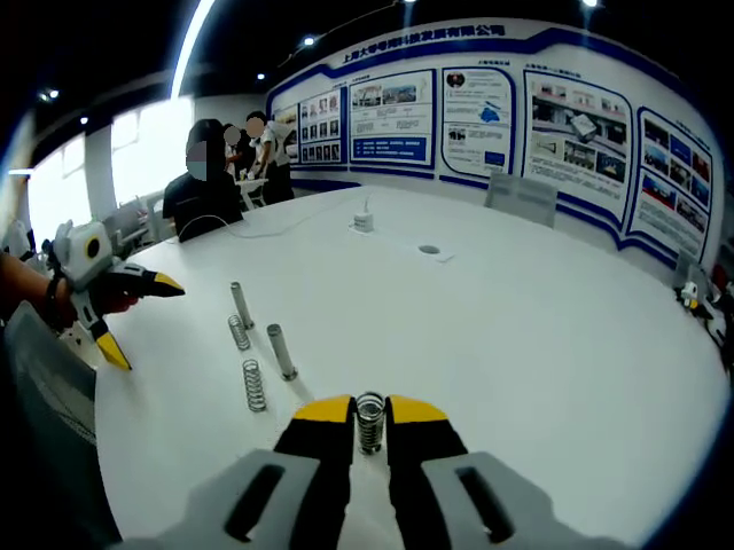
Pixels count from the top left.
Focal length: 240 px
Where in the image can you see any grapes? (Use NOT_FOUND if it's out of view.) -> NOT_FOUND
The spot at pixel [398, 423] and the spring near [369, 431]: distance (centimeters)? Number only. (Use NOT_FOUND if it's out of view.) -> 5
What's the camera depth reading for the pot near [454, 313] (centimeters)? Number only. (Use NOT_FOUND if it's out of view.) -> NOT_FOUND
